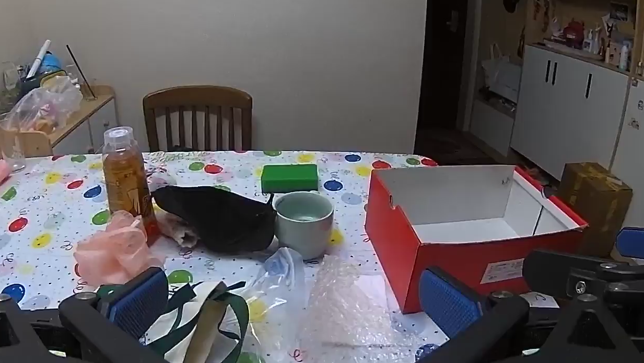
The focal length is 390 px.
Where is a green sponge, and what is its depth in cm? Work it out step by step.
Position in the image: (279, 176)
Edges: (261, 179), (317, 178)
Size in pixels = √((317 - 261)² + (179 - 178)²) = 56 px
Actual size ≈ 10.2 cm
Distance = focal length · actual size / size in pixels = 390 · 10.2 / 56 = 71.0 cm
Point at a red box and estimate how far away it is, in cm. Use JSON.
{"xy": [470, 221], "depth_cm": 62.2}
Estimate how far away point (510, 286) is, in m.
0.44
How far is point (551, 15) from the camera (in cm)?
214.0
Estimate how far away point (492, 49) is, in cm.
280.8
